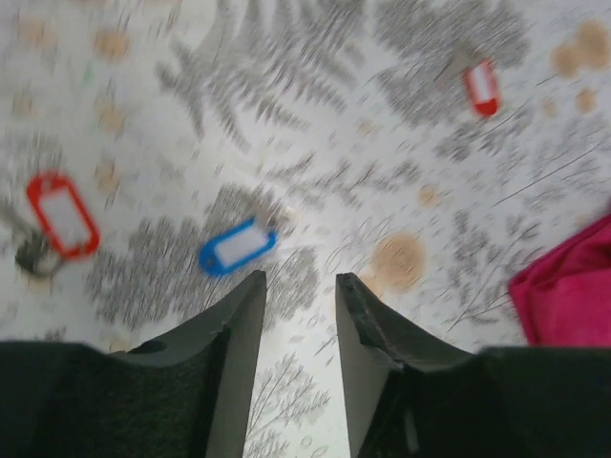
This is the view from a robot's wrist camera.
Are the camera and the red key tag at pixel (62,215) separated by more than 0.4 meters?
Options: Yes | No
No
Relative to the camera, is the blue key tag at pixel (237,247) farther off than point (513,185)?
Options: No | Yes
No
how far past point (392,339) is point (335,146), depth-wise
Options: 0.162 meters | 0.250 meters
0.162 meters
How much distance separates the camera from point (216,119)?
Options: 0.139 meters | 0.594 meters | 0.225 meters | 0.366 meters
0.225 meters
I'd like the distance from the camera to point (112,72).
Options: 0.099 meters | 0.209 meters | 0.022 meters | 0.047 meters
0.209 meters
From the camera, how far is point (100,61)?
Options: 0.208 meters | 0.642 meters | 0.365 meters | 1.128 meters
0.208 meters
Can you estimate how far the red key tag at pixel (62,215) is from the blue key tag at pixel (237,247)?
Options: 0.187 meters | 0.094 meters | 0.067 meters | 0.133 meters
0.094 meters
